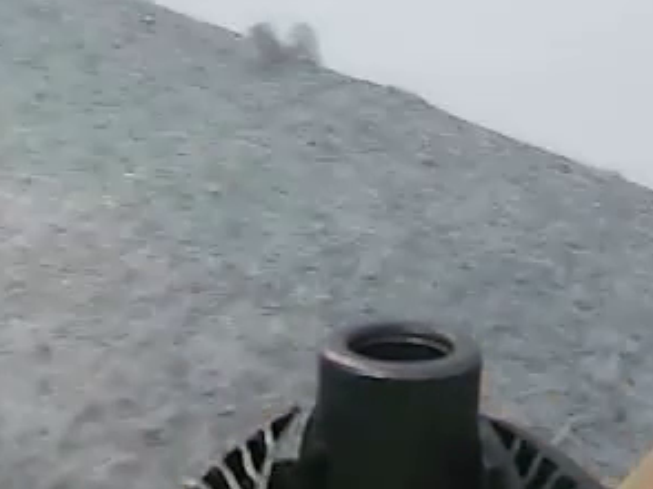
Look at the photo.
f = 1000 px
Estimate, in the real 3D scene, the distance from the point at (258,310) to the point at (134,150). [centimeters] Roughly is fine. 11 cm.
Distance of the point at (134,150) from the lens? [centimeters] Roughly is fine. 39 cm.
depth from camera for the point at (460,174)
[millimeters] 397 mm.
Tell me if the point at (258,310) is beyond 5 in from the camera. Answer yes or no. Yes.
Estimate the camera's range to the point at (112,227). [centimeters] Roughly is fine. 34 cm.
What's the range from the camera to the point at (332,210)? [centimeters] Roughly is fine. 36 cm.
